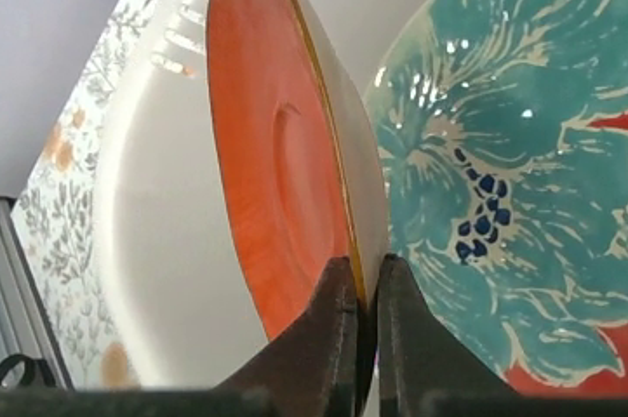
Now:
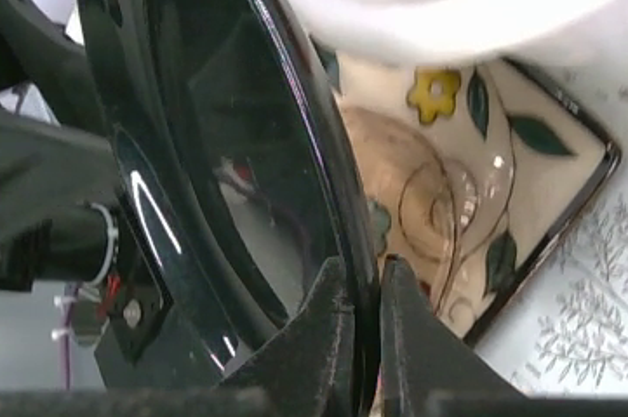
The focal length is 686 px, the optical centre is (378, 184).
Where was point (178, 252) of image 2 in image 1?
out of view
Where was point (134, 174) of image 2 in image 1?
out of view
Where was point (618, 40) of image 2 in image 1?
out of view
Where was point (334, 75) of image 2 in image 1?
hidden
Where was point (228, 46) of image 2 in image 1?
out of view
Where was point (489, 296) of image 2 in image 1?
out of view
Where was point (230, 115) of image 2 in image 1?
out of view
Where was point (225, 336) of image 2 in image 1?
out of view
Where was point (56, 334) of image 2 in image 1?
out of view
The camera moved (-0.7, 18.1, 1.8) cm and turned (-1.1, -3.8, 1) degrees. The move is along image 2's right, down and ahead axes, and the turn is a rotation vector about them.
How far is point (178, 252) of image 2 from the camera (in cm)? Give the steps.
Same point in image 1: out of view, so can't triangulate
Depth ≈ 21.8 cm
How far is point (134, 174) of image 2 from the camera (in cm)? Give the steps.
Same point in image 1: out of view, so can't triangulate
Depth ≈ 22.8 cm
